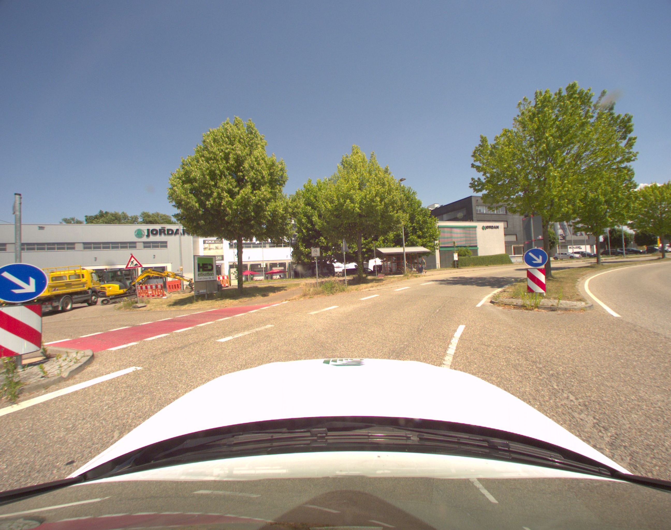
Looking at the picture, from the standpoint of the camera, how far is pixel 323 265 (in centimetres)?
2854

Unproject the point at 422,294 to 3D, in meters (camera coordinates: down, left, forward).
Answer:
(1.36, -3.63, 11.02)

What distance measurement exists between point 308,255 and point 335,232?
10.7 meters

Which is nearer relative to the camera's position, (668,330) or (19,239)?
(668,330)

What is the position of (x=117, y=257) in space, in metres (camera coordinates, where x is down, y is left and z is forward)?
(-0.91, 34.88, 39.41)

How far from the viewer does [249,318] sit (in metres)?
7.84

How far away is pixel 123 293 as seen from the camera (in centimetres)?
1817

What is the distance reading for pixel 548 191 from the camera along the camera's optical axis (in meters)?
11.2

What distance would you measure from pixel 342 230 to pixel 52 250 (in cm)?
4740

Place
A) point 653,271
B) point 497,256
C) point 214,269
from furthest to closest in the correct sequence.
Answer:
point 497,256, point 653,271, point 214,269

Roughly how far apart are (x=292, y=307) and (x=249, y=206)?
20.1 feet

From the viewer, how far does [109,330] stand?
7686 millimetres

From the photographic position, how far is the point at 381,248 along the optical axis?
988 inches

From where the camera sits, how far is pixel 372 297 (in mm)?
10666

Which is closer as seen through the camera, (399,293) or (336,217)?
(399,293)

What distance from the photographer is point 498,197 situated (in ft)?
46.5

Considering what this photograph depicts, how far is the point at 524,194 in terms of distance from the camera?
13131 millimetres

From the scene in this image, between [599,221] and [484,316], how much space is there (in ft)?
80.6

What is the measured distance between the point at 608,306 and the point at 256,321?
10225 millimetres

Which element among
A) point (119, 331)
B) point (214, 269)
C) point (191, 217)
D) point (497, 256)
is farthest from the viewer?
point (497, 256)

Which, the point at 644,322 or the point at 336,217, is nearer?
the point at 644,322

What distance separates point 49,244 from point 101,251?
626cm

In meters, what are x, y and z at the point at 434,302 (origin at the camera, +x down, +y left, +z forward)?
(1.38, -3.32, 8.87)
